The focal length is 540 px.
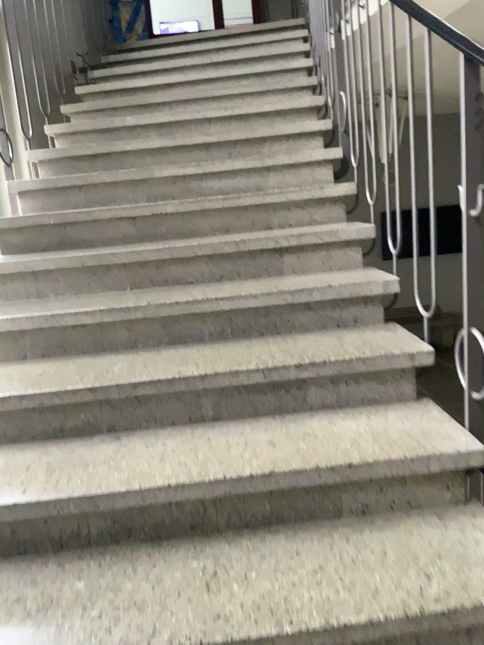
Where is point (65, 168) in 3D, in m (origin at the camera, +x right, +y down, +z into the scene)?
(-0.93, -0.78, 2.86)

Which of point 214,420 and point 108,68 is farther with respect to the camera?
point 108,68

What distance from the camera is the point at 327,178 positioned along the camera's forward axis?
2.57 m

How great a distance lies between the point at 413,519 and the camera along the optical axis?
50.9 inches

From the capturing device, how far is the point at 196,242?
2.07m

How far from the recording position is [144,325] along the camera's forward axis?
181 centimetres

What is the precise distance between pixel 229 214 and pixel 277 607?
64.7 inches

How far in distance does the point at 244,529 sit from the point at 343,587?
293mm

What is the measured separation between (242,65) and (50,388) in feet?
10.00

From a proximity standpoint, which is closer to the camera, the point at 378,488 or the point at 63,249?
the point at 378,488

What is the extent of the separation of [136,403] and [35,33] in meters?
2.50

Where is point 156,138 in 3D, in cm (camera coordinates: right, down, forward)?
(-47, -99, 301)

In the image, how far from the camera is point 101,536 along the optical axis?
129cm

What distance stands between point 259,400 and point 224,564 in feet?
1.54

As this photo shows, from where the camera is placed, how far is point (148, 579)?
3.85 ft

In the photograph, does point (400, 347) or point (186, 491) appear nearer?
point (186, 491)

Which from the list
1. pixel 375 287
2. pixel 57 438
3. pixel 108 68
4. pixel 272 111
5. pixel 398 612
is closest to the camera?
pixel 398 612

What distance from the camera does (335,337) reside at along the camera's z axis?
1726 millimetres

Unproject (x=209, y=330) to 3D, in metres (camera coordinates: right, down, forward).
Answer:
(-0.11, 0.05, 1.82)

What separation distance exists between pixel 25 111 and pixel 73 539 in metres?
2.26

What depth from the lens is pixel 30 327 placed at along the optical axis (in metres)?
1.81

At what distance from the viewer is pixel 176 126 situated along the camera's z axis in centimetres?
315

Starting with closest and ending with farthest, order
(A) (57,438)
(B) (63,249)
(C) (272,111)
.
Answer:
(A) (57,438)
(B) (63,249)
(C) (272,111)
